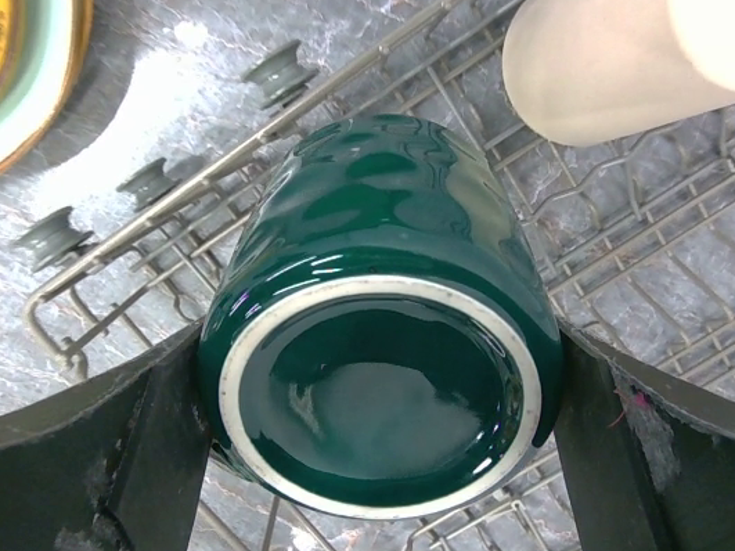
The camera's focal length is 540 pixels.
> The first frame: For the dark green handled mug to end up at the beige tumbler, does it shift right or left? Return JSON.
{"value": "right"}
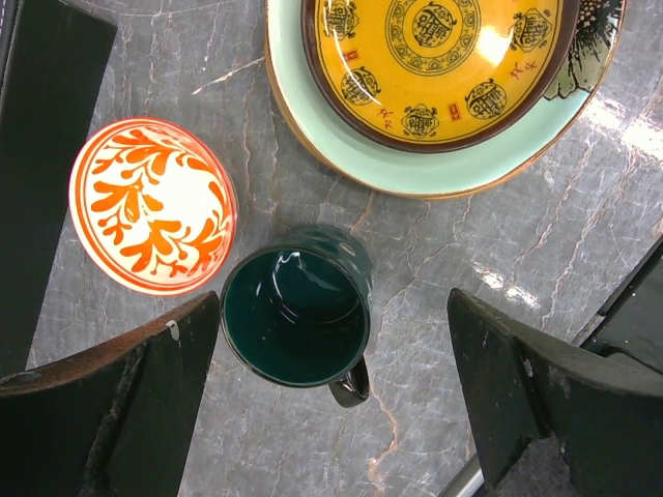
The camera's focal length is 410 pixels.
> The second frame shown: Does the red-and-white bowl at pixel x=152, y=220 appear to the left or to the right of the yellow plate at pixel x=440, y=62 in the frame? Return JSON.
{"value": "left"}
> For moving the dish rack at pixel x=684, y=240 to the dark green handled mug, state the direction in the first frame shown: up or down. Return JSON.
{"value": "down"}
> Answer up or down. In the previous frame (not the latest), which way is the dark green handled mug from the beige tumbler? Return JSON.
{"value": "down"}
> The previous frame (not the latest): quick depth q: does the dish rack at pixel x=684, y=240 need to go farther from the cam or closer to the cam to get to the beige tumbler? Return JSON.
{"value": "closer"}
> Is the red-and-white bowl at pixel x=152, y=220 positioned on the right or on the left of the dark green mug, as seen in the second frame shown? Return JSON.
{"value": "left"}
